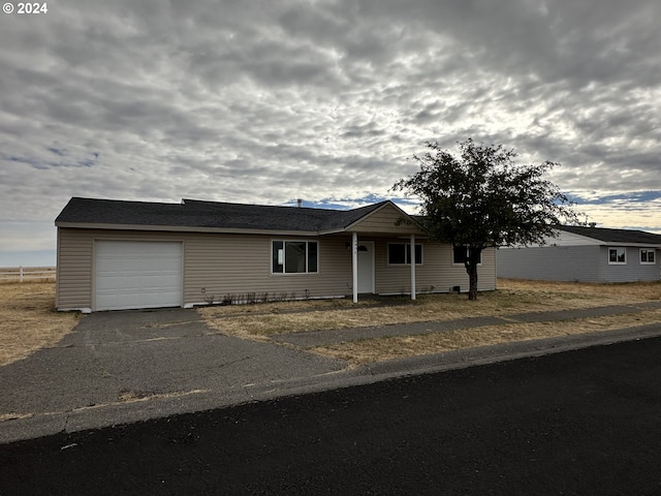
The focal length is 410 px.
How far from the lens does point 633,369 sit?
6.04 metres

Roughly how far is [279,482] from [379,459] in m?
0.85

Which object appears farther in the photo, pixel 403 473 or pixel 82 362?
pixel 82 362

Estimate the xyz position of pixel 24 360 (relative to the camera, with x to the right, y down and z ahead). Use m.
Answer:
(-4.67, 1.71, 6.19)

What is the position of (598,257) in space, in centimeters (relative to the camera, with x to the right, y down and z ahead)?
(1642, 60, 2486)

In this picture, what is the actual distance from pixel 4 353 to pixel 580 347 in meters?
10.0

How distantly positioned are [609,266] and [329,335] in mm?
24496

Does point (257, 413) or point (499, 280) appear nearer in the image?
point (257, 413)

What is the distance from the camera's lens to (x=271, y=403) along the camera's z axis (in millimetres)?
4629

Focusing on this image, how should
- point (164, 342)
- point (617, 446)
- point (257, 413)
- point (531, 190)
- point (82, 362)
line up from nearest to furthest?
point (617, 446) < point (257, 413) < point (82, 362) < point (164, 342) < point (531, 190)

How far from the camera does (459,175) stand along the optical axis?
13.7m

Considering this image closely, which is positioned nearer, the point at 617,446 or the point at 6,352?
the point at 617,446

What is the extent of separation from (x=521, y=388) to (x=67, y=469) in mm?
4882

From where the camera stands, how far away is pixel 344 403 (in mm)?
4594

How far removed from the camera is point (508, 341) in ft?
25.2

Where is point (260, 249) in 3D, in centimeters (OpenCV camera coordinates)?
(-251, 6, 1460)

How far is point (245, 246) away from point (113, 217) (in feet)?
13.9

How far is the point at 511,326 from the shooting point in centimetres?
948

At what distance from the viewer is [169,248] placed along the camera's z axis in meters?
13.3

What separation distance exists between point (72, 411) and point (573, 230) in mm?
29398

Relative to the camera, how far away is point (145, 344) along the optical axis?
7.46 metres

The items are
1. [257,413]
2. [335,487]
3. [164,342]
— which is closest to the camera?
[335,487]

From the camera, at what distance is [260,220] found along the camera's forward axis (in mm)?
15164
